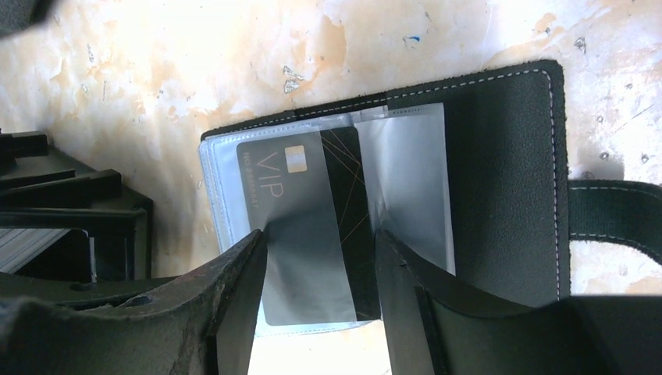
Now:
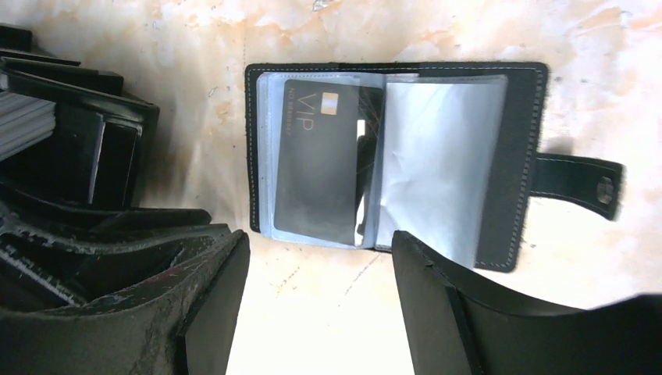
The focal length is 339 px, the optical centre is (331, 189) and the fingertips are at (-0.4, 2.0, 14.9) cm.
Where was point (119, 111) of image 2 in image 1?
[102, 224]
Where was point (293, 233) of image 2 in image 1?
[288, 326]
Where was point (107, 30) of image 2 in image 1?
[103, 128]
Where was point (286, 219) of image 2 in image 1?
[275, 312]
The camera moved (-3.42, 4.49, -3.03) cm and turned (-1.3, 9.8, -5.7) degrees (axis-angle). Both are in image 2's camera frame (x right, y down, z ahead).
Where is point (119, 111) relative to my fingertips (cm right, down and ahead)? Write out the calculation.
Same point in image 1: (102, 224)
Lens distortion: small
With the camera's turn undone = (102, 224) rotated by (1.3, -9.8, 5.7) degrees = (3, 191)
Shift in x = 3 − 119 = -116 px
Pixels from centre = 3 − 331 = -328 px
Depth = (focal length × move right − pixels from centre × move ahead) / shift = (339 × (-3.42) − (-328) × (-3.03)) / (-116) = (-1159.38 − 993.84) / (-116) = -2153.22 / (-116) = 18.6 cm
Right of the camera = (x − centre x) × depth / focal length = (119 − 331) × 18.6 / 339 = -11.6 cm
Down from the camera = (y − centre y) × depth / focal length = (111 − 189) × 18.6 / 339 = -4.3 cm
From the fingertips = (right, down, depth) − fingertips = (-11.6, -4.3, 18.6) − (-0.4, 2.0, 14.9) = (-11.2, -6.3, 3.7) cm
Between the fingers? no
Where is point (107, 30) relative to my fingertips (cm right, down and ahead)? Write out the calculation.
Same point in image 1: (103, 128)
Lens distortion: small
With the camera's turn undone = (103, 128) rotated by (1.3, -9.8, 5.7) degrees = (14, 81)
Shift in x = 14 − 107 = -93 px
Pixels from centre = 14 − 331 = -317 px
Depth = (focal length × move right − pixels from centre × move ahead) / shift = (339 × (-3.42) − (-317) × (-3.03)) / (-93) = (-1159.38 − 960.51) / (-93) = -2119.89 / (-93) = 22.8 cm
Right of the camera ≈ -15.3 cm
Down from the camera ≈ -10.8 cm
From the fingertips = (right, down, depth) − fingertips = (-15.3, -10.8, 22.8) − (-0.4, 2.0, 14.9) = (-14.9, -12.8, 7.9) cm
Between the fingers? no
